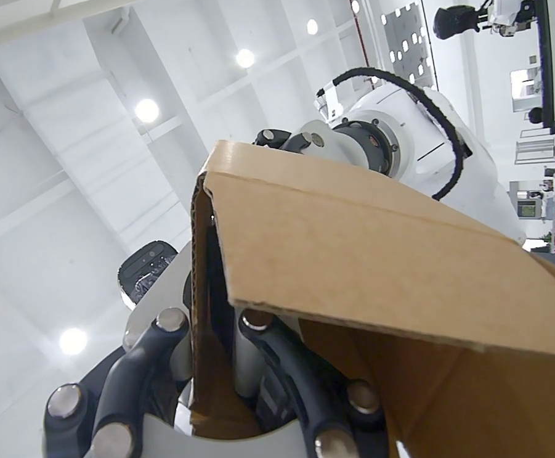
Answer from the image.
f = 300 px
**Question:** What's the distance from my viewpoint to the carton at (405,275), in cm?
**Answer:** approx. 8.2 cm

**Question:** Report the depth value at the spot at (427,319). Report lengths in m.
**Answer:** approx. 0.071 m

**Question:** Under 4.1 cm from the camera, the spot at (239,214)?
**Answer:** no

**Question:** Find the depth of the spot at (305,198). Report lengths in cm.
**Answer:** approx. 10.5 cm

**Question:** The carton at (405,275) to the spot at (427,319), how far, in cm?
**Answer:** approx. 1.4 cm

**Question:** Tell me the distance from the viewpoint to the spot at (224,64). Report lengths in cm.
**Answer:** approx. 448.4 cm

